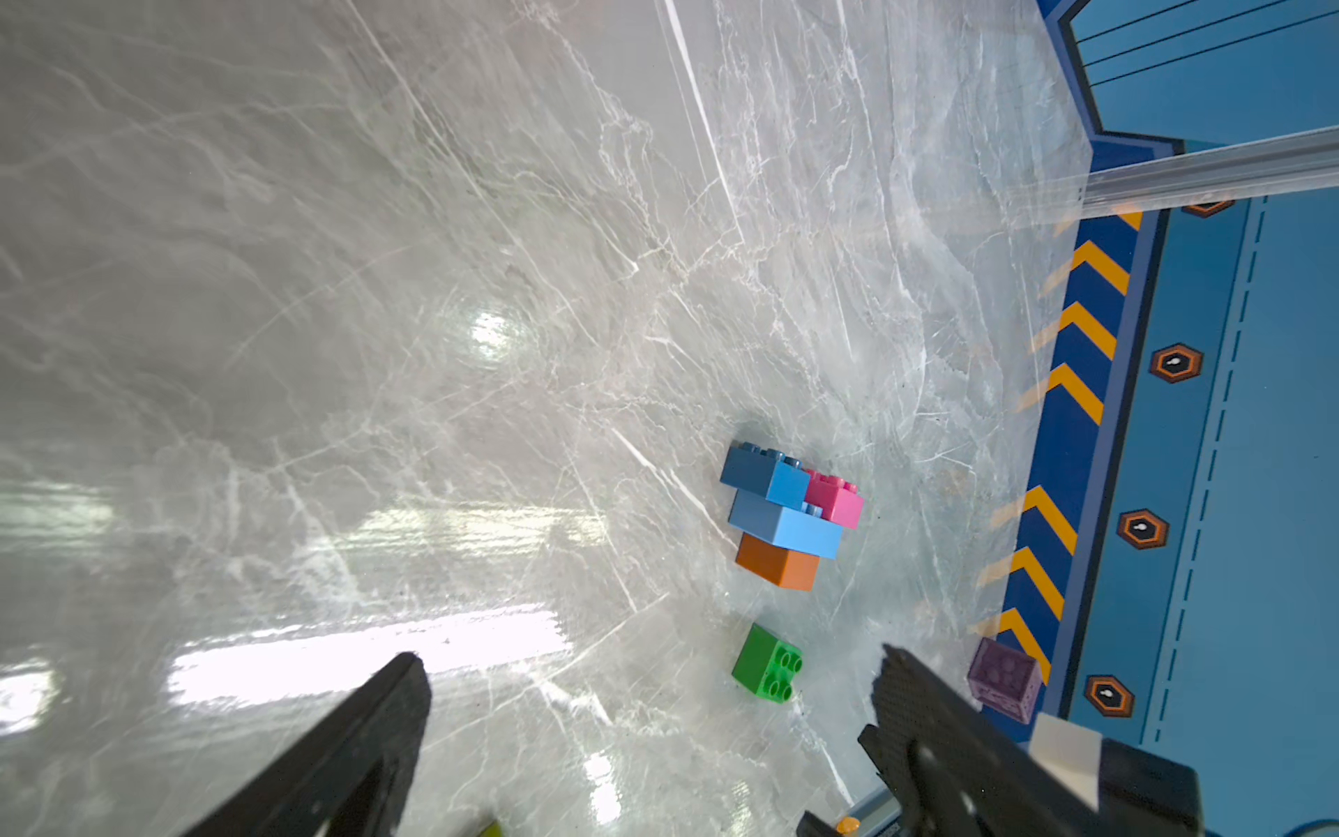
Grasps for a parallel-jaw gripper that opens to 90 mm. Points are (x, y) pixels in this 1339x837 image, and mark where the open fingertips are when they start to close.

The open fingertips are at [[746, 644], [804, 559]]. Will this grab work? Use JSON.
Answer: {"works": false, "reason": "slips"}

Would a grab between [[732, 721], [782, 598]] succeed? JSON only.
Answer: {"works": true}

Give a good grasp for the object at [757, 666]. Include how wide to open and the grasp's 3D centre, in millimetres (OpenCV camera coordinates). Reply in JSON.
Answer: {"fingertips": [[727, 707], [787, 611]], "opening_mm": 64, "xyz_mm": [63, 140, 286]}

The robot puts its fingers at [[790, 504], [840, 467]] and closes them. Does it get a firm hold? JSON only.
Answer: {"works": false, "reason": "finger_hits_object"}

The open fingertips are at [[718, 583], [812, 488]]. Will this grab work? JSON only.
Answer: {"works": false, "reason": "finger_hits_object"}

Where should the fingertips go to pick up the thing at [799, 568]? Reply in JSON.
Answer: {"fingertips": [[759, 592], [819, 452]]}

